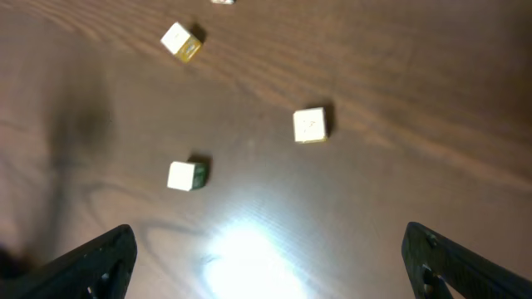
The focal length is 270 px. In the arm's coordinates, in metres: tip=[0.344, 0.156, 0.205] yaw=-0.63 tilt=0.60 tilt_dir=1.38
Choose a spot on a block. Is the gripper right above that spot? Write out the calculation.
Block: pixel (179, 41)
Where the gripper would land: (318, 199)
Offset right in the image ≈ -0.161 m
Offset up in the image ≈ 0.190 m
Image right, in the arm's axes = (cos(yaw), sin(yaw)) = (cos(-0.63), sin(-0.63)) = (0.808, -0.589)
Image up, in the arm's axes = (-sin(yaw), cos(yaw)) = (0.589, 0.808)
Move = offset right · image right + offset up · image up = -0.161 · (0.808, -0.589) + 0.190 · (0.589, 0.808) = (-0.018, 0.248) m
Goal = tip + move = (0.344, 0.156) + (-0.018, 0.248) = (0.326, 0.404) m
Distance to move = √((-0.018)² + 0.248²) = 0.249 m
Lined up (within 0.02 m)? 0.249 ≥ 0.02, so no
